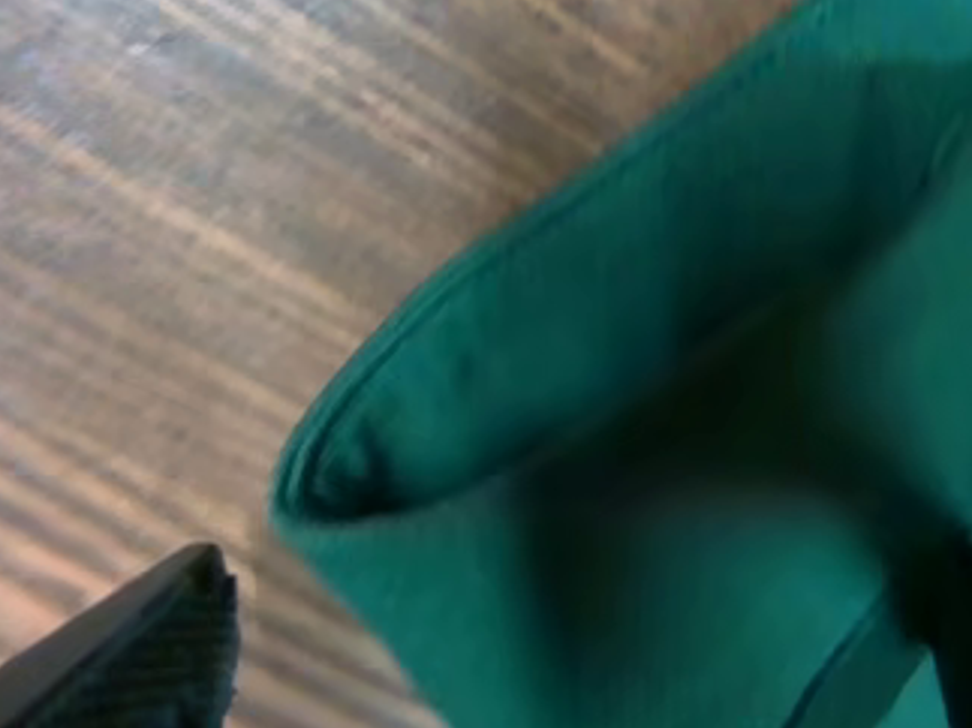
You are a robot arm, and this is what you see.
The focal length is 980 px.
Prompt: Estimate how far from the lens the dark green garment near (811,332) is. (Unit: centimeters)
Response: approx. 9.6 cm

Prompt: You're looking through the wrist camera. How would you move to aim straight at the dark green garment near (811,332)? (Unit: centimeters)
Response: 2.2 cm right, 2.3 cm up

